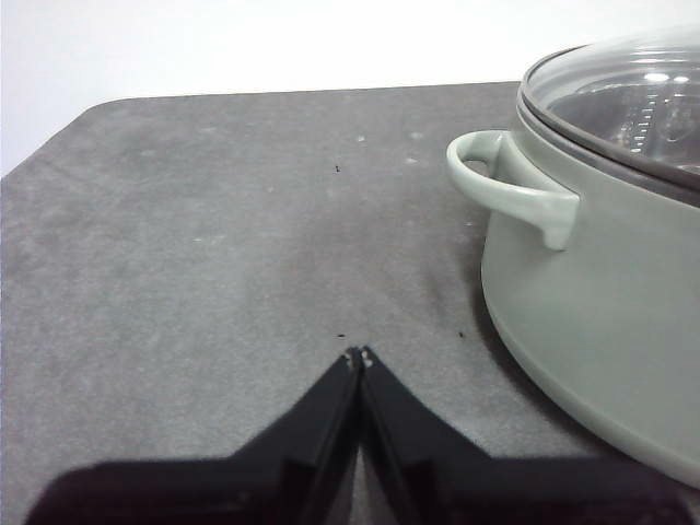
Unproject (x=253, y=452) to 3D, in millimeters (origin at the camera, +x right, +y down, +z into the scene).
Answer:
(-17, 30, 80)

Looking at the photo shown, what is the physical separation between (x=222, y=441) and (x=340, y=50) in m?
0.600

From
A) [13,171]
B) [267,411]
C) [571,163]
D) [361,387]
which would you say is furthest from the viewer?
[13,171]

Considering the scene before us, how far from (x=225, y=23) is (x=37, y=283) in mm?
467

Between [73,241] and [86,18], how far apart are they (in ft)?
1.381

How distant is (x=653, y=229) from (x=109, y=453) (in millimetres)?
253

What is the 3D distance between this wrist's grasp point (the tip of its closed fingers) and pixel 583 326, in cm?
11.4

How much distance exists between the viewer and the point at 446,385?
27.0 cm

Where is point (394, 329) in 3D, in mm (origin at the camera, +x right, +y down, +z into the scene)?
(22, 41, 306)

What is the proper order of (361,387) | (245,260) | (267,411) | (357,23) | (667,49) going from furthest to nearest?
(357,23), (245,260), (667,49), (267,411), (361,387)

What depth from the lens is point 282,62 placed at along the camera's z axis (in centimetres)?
70.5

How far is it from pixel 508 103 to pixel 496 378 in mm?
483

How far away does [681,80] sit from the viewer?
0.303 meters

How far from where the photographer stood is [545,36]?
0.711 metres

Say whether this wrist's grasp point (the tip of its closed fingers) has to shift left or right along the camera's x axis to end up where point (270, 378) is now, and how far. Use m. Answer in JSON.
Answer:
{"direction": "left", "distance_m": 0.049}

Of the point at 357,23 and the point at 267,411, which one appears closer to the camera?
the point at 267,411

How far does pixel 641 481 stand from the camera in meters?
0.053

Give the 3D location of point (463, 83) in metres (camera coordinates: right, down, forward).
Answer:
(0.153, -0.263, 0.728)

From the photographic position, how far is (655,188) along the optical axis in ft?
0.534

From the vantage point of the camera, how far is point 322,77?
0.720 m

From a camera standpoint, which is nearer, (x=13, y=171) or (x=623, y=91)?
(x=623, y=91)

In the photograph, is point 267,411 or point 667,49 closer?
point 267,411

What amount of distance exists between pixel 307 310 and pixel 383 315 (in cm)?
5.0

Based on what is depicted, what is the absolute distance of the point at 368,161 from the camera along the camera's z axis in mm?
516

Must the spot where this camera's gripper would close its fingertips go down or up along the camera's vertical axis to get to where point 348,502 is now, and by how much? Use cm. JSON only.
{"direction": "down", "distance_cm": 2.6}

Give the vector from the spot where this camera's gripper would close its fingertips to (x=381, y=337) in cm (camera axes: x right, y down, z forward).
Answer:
(1.4, 1.8, 16.8)

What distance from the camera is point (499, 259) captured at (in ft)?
0.811
